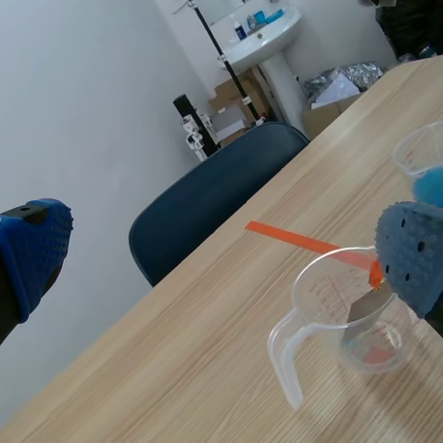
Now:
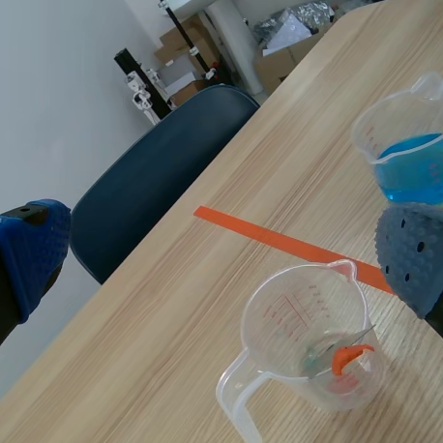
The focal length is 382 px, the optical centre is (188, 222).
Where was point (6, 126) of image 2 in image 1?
[75, 151]
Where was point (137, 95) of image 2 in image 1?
[191, 136]
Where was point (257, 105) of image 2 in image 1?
[307, 142]
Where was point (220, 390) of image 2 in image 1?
[270, 343]
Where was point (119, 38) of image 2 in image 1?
[178, 85]
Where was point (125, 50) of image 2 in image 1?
[183, 96]
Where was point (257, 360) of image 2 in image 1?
[304, 318]
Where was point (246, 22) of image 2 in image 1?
[296, 79]
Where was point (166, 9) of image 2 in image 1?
[225, 62]
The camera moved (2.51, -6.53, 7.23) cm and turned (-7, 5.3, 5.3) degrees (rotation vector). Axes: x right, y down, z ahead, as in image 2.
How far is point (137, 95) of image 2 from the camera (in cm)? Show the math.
Same point in image 1: (191, 136)
Lens distortion: small
Without the rotation = (191, 136) rotated by (7, -5.3, -5.3) degrees = (145, 87)
Disparity in x = 145 − 137 = 8 px, too small to triangulate
Depth ≈ 182.7 cm
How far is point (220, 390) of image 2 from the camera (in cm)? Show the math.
Same point in image 1: (270, 343)
Lens distortion: small
Without the rotation = (270, 343) rotated by (7, -5.3, -5.3) degrees = (240, 286)
Disparity in y = 286 − 390 = -104 px
Pixels from centre = 286 − 222 = 64 px
Depth = (focal length × move down − pixels from centre × move ahead) ÷ disparity = (382 × (-6.53) − 64 × 7.23) ÷ (-104) = (-2494.46 − 462.72) ÷ (-104) = -2957.18 ÷ (-104) = 28.4 cm
